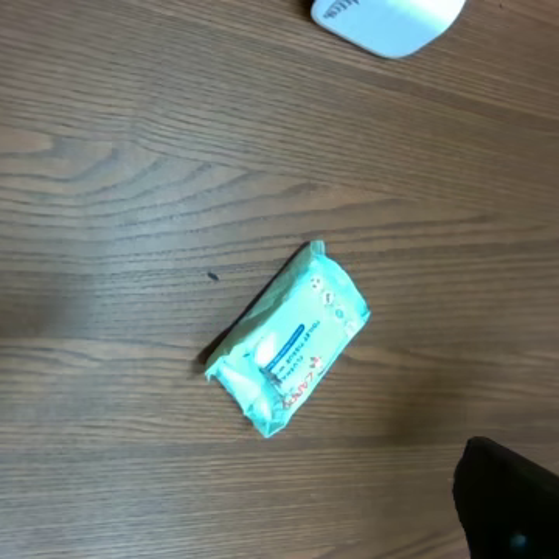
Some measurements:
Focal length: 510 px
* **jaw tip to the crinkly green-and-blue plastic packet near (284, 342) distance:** 251 mm.
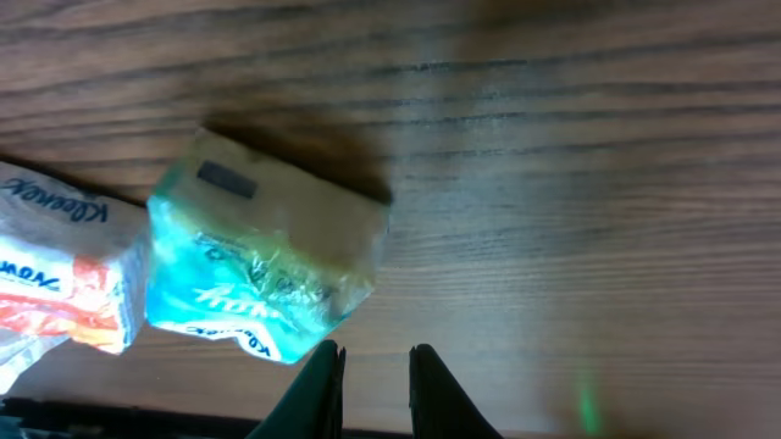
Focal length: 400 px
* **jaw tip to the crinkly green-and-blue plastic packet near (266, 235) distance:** 41 mm.
